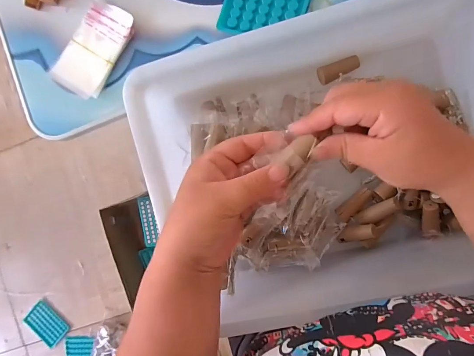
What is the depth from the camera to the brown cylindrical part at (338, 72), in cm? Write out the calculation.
Opposite edges: (317, 77), (359, 61)
Real span across the line of sight ≈ 5.5 cm
Span in pixels = √((359 − 317)² + (77 − 61)²) = 45 px
Focal length ≈ 310 px
Depth = focal length × real span ÷ span in pixels = 310 × 5.5 ÷ 45 = 37.9 cm
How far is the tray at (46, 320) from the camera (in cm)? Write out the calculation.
Opposite edges: (32, 307), (63, 338)
Real span across the line of sight ≈ 13.8 cm
Span in pixels = √((63 − 32)² + (338 − 307)²) = 44 px
Depth = focal length × real span ÷ span in pixels = 310 × 13.8 ÷ 44 = 97.2 cm
